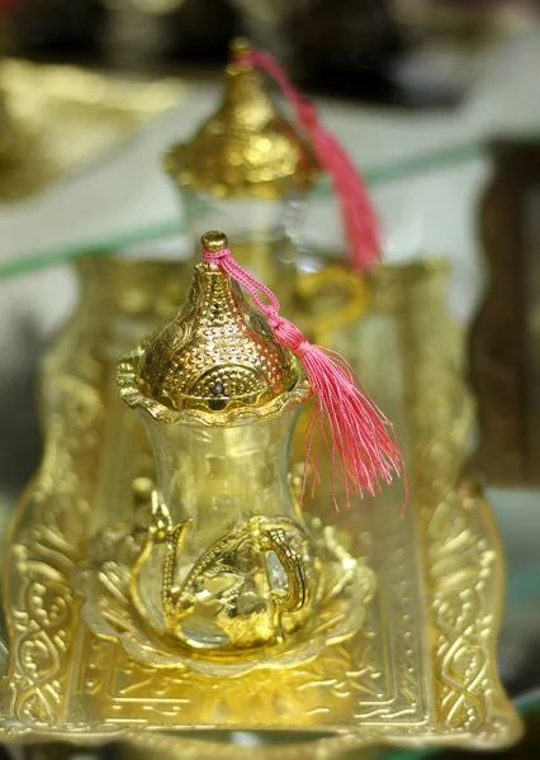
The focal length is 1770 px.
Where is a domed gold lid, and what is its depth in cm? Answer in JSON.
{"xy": [212, 357], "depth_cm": 61.7}
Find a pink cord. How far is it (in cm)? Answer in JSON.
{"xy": [334, 400], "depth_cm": 63.3}
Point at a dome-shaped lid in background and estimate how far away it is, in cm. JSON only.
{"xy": [244, 143], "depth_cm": 82.6}
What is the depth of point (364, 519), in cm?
72.5
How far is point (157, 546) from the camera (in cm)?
65.2
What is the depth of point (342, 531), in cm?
70.9
